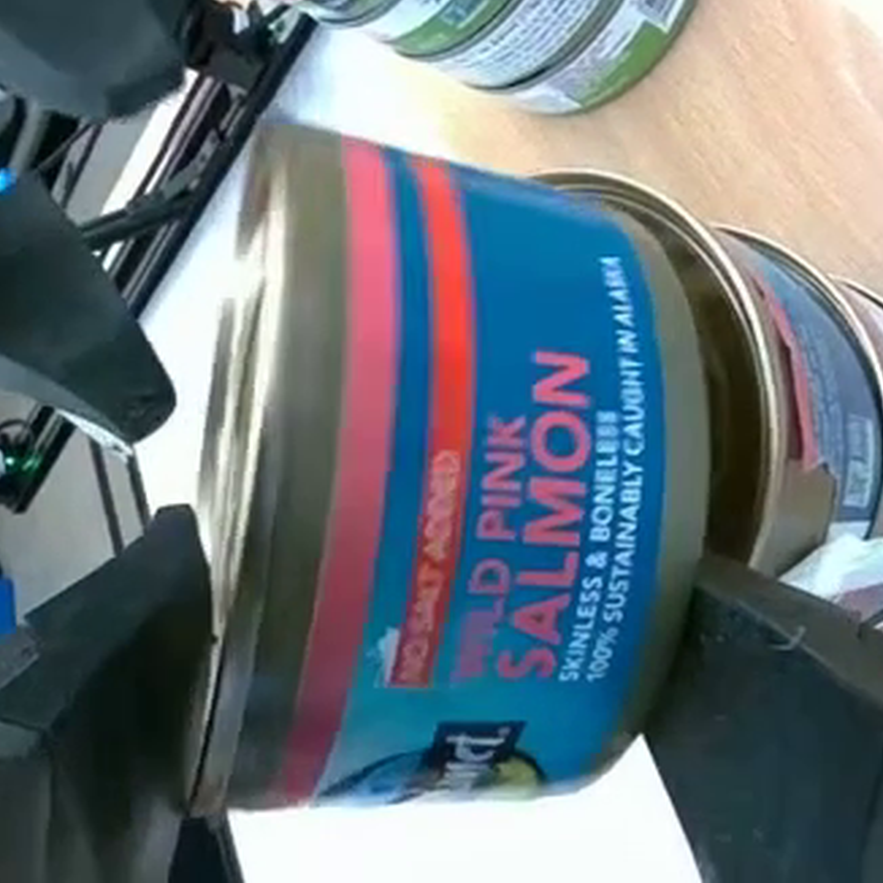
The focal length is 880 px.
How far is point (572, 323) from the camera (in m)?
0.09
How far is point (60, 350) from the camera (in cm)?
15.7
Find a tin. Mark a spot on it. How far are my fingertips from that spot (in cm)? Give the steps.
Where the fingertips would meet: at (418, 553), depth ≈ 10.9 cm
Tin: at (456, 467), depth ≈ 8.3 cm
Forward = object depth − fingertip depth = 8.3 − 10.9 = -2.6 cm
Right of the fingertips ≈ 0.1 cm
Down from the fingertips ≈ -1.3 cm
Straight-line distance = √(forward² + right² + down²) = √((-2.6)² + 0.1² + (-1.3)²) = 2.9 cm
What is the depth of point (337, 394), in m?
0.08
